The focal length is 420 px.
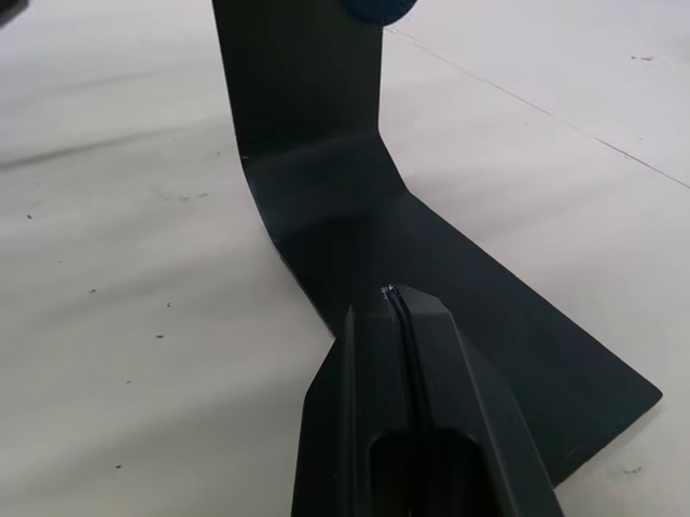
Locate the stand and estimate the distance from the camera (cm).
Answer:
(325, 206), 14.8 cm

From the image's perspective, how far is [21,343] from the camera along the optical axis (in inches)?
4.28

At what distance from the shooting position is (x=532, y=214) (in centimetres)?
15.1

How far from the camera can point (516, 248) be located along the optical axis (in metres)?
0.137

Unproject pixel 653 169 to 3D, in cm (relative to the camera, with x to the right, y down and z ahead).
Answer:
(13.0, -3.7, 17.6)

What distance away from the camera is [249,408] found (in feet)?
0.312

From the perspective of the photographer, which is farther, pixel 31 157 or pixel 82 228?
pixel 31 157

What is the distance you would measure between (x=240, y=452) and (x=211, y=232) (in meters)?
0.076

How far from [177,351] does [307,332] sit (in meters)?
0.033

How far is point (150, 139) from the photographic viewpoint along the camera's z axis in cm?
18.8

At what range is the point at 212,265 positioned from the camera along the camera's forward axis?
130 mm

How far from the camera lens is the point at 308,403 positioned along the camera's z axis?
6.7 centimetres

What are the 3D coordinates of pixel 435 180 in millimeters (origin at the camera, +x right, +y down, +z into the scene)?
(36, -30, 165)

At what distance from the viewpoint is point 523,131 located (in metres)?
0.199

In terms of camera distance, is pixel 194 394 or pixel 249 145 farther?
pixel 249 145

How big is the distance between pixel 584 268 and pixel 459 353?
8.4 cm

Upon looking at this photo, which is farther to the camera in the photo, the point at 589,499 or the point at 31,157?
the point at 31,157

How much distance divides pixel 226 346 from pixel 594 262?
0.369 feet
